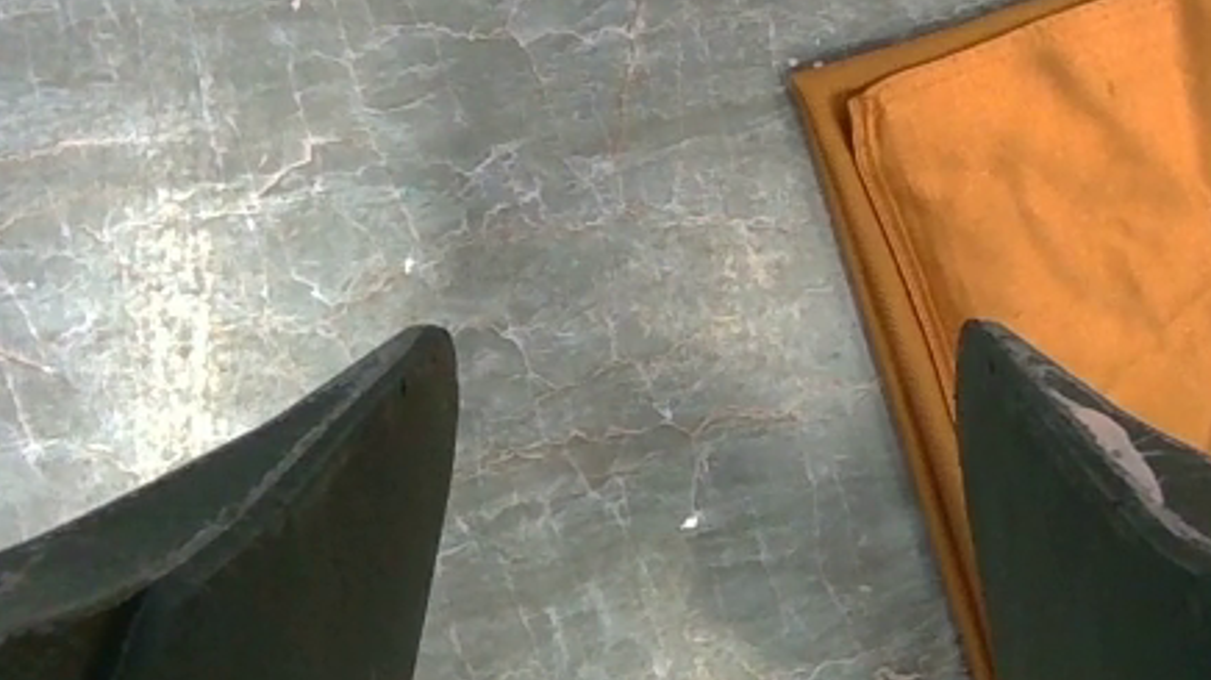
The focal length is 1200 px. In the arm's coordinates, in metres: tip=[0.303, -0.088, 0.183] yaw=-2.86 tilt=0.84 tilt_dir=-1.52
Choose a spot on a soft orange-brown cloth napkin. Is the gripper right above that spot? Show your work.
Soft orange-brown cloth napkin: pixel (1201, 170)
Spot straight below the gripper: (546, 227)
Error right in the image ≈ 0.195 m
Error up in the image ≈ 0.011 m
Image right, in the arm's axes = (cos(yaw), sin(yaw)) = (cos(-2.86), sin(-2.86)) = (-0.961, -0.278)
Image up, in the arm's axes = (-sin(yaw), cos(yaw)) = (0.278, -0.961)
Move = error right * image right + error up * image up = 0.195 * (-0.961, -0.278) + 0.011 * (0.278, -0.961) = (-0.184, -0.065) m
New position = tip + move = (0.303, -0.088) + (-0.184, -0.065) = (0.119, -0.153) m
Length of the move = sqrt((-0.184)^2 + (-0.065)^2) = 0.195 m
Lined up (within 0.02 m)? 0.195 >= 0.02, so no
